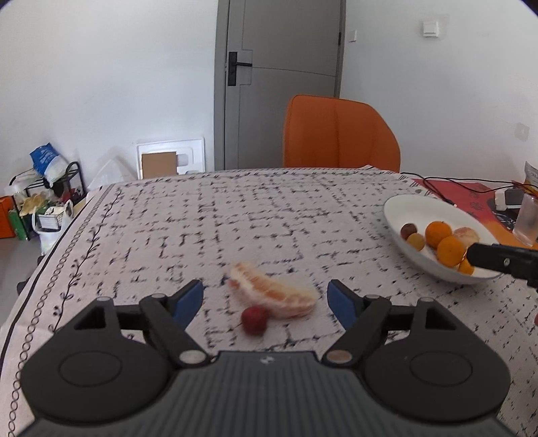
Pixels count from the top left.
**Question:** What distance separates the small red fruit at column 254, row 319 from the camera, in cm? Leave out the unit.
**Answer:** 18.9

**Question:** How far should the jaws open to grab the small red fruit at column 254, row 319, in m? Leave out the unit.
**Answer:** 0.023

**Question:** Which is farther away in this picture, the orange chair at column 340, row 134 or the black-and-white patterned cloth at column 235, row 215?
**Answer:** orange chair

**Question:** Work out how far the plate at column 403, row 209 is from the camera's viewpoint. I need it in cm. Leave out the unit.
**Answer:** 34.6

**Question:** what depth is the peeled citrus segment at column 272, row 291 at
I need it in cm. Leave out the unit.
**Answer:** 21.3

